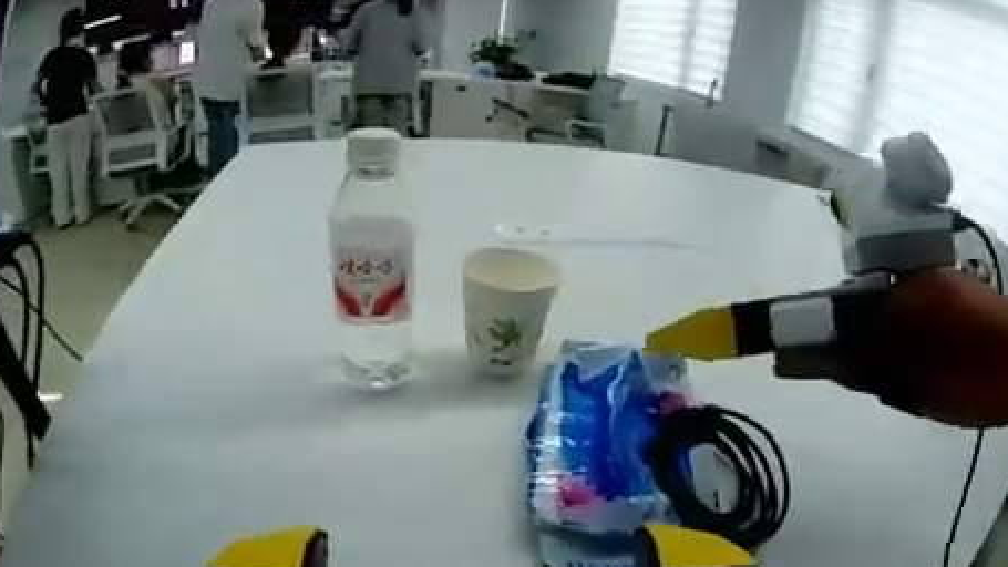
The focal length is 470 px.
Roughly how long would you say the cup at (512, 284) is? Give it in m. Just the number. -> 0.095
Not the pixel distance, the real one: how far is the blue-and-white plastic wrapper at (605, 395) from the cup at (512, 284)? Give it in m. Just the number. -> 0.099
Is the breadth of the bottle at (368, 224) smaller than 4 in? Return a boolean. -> true
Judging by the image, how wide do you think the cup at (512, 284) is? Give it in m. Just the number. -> 0.056
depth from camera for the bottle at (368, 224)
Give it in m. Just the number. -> 0.267
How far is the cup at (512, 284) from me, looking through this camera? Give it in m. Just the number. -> 0.325
